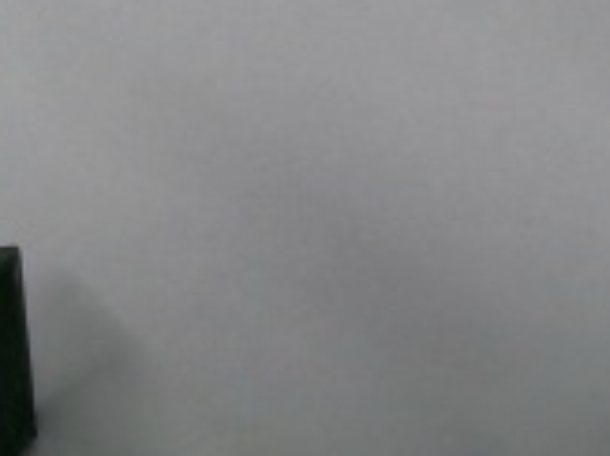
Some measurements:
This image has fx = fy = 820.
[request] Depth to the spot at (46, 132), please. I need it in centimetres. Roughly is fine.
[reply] 12 centimetres.
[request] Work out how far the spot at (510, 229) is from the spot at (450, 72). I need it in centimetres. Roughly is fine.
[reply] 3 centimetres.
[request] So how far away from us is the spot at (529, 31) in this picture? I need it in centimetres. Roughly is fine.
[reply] 12 centimetres.
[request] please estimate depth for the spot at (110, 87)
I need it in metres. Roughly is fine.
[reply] 0.12 metres.
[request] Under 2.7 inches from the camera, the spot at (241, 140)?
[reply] No.
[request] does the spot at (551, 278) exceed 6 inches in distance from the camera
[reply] No.
